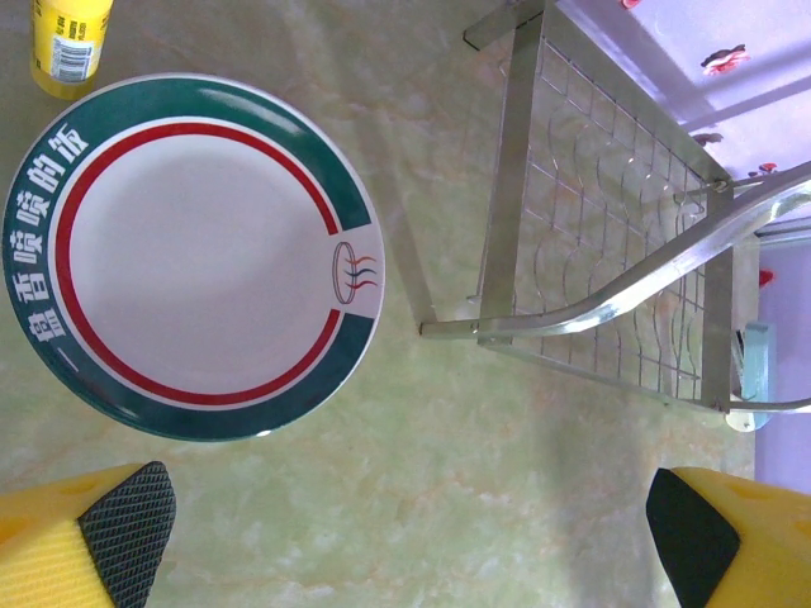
> What's the remaining forward stroke to the yellow container at (x=69, y=46)? Answer in centimetres.
16.2 cm more.
> Horizontally speaking, is the yellow container at (x=69, y=46) right of the tool tip? (yes/no)
No
> From the wrist camera's point of view, how high or low is the yellow container at (x=69, y=46) relative to the gripper's aim? Answer in centimetres.
The yellow container at (x=69, y=46) is 6.6 cm up.
